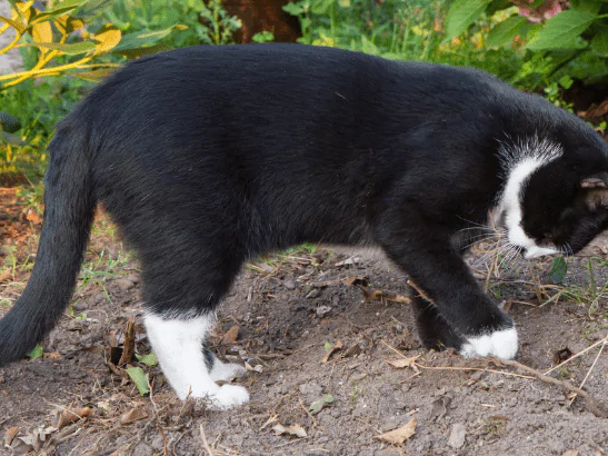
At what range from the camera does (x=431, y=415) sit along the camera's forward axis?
2.23 metres

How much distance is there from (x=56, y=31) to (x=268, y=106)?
167 centimetres

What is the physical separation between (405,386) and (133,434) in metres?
0.73

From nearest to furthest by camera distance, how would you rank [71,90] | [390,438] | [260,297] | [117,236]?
1. [390,438]
2. [117,236]
3. [260,297]
4. [71,90]

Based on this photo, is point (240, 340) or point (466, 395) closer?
point (466, 395)

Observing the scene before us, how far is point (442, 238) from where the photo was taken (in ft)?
8.21

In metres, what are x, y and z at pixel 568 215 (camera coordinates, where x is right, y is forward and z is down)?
(0.80, 2.58, -0.04)

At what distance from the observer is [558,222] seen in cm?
260

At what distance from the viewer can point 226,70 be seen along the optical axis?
97.5 inches

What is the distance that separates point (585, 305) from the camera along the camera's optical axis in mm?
2718

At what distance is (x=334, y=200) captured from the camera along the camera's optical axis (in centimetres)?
252

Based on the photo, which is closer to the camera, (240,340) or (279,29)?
(240,340)

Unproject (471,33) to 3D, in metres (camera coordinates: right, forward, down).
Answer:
(1.10, 5.57, -1.27)

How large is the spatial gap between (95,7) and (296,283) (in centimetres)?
123

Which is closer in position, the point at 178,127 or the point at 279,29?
the point at 178,127

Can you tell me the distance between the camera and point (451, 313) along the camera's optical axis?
2.49 metres

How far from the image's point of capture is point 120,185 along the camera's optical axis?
2.40 meters

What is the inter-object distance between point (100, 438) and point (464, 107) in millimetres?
1355

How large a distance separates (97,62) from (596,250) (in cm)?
202

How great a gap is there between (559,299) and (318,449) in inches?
43.7

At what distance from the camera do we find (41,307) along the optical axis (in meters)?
2.43

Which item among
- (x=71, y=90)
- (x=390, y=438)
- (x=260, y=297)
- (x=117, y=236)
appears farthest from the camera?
(x=71, y=90)

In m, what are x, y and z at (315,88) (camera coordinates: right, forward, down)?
(0.03, 2.47, -0.40)
